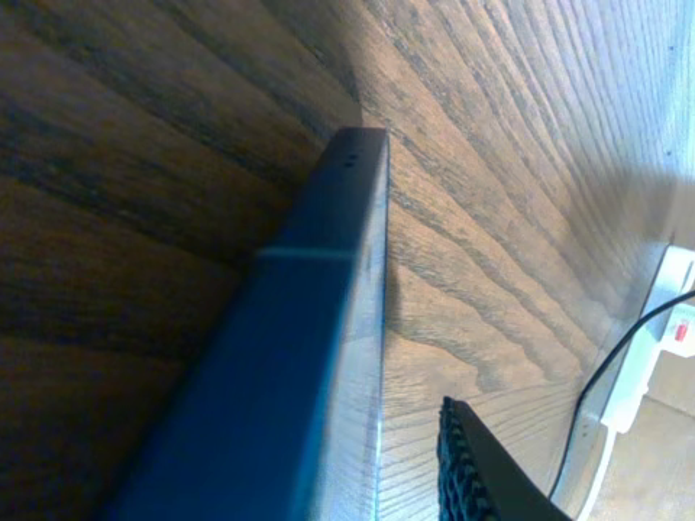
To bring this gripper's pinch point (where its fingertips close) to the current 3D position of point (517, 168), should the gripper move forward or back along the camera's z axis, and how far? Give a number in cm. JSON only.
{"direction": "forward", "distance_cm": 3.8}

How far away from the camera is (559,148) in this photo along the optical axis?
6.02 inches

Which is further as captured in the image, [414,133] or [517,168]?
[517,168]

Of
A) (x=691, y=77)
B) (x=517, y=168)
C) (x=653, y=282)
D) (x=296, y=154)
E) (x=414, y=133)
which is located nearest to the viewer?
(x=296, y=154)

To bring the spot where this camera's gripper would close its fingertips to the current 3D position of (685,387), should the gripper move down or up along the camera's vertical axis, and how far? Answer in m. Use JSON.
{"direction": "down", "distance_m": 0.192}

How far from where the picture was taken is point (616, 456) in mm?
830

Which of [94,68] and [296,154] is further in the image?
[296,154]

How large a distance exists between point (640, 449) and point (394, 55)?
972 millimetres

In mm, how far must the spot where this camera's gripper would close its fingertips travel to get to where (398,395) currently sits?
27

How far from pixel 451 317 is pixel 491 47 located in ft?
0.229

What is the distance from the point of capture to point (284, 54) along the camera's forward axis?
0.217 ft

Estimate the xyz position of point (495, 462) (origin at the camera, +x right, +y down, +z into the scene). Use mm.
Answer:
(22, 30, 67)

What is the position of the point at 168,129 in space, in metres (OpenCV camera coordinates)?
(-0.021, -0.016, 0.058)

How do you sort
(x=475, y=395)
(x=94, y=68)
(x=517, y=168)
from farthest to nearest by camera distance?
(x=475, y=395) → (x=517, y=168) → (x=94, y=68)

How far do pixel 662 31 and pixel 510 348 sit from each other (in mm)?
167

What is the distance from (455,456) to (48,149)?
0.073 m

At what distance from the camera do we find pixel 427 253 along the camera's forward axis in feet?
0.364

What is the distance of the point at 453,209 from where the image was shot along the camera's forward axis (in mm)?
113

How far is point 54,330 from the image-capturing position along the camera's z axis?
5.6cm

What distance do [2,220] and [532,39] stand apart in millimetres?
118

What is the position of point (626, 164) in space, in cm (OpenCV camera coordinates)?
(14.4, -5.0, 23.0)

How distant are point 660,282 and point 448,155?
0.475 metres

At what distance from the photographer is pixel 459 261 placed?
124 mm

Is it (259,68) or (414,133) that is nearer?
(259,68)

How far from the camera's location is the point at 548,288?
7.54 inches

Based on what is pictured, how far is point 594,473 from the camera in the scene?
49.4 cm

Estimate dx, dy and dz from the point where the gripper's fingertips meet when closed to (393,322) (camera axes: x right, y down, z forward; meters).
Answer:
(0.003, -0.020, 0.014)
